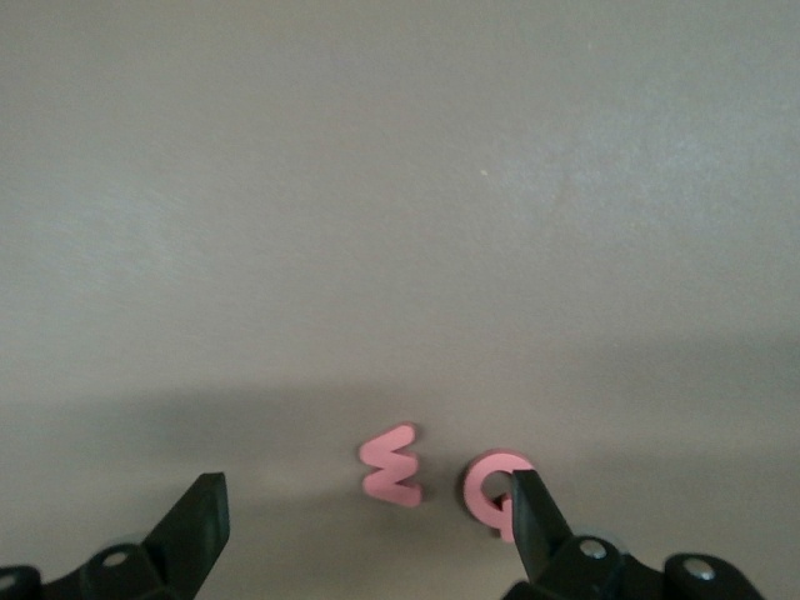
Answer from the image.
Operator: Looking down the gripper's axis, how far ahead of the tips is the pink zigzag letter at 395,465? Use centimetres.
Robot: roughly 4.6 cm
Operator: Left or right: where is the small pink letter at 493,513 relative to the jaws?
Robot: right
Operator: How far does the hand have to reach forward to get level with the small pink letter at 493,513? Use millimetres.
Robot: roughly 40 mm
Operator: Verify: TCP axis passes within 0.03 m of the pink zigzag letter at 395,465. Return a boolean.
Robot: true
